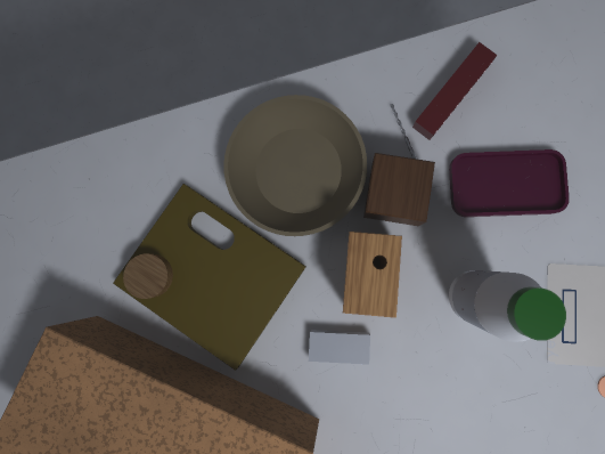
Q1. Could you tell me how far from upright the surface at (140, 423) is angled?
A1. 90°

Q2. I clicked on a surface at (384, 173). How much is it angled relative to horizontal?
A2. 0°

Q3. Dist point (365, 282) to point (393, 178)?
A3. 3 inches

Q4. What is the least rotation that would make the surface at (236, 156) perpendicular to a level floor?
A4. 31°

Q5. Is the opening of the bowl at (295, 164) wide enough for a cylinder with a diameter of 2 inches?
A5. Yes

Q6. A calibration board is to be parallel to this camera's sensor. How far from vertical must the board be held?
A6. 83°

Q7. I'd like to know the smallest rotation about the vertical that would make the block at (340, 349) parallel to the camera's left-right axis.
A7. 3°

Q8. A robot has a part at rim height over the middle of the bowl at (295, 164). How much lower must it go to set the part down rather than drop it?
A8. 1 inch

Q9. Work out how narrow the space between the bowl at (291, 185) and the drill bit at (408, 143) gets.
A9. 2 inches

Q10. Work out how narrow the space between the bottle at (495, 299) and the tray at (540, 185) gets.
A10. 2 inches

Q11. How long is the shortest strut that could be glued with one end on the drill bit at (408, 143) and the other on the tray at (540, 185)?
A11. 1 inch

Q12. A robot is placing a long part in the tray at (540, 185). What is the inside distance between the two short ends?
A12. 4 inches

